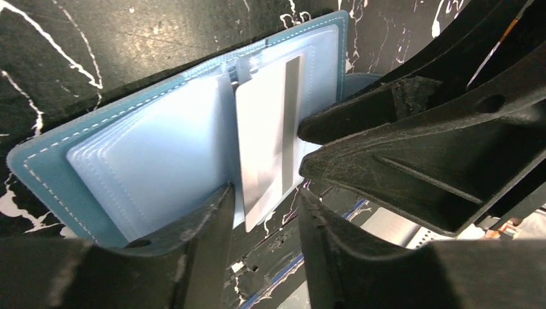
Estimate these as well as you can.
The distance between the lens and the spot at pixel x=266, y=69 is 12.2cm.
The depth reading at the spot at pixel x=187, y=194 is 13.0cm.
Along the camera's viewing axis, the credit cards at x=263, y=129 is 13.8cm out.
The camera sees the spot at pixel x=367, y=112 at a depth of 15.3cm.
